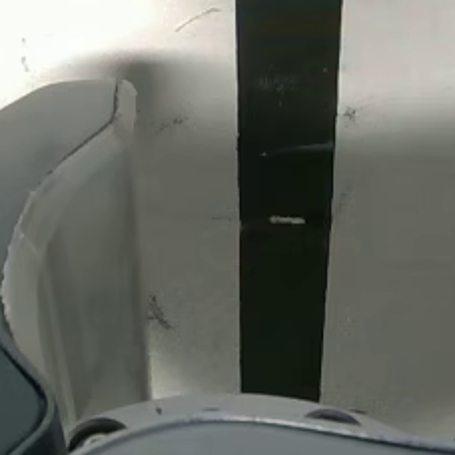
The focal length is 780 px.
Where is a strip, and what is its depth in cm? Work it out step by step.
Location: (288, 98)
Edges: (238, 108), (336, 113)
Span in the image = √((336 - 238)² + (113 - 108)²) = 98 px
Real span ≈ 2.0 cm
Distance from the camera = focal length × real span / span in the image = 780 × 2.0 / 98 = 15.9 cm
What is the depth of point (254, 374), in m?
0.20
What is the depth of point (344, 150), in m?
0.16
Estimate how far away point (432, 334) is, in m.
0.18
